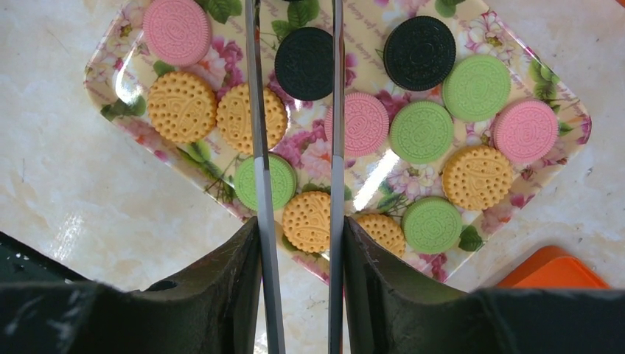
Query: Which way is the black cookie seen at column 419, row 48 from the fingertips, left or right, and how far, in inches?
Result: Right: 2.9 inches.
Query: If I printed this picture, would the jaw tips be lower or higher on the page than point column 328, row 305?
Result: Higher.
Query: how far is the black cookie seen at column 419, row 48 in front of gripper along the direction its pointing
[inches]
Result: 4.5 inches.
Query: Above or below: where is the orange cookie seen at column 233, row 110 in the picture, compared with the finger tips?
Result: Above.
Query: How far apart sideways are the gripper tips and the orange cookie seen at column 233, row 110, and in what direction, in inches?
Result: Left: 2.0 inches.
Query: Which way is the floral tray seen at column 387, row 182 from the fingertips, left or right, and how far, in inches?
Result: Right: 2.4 inches.
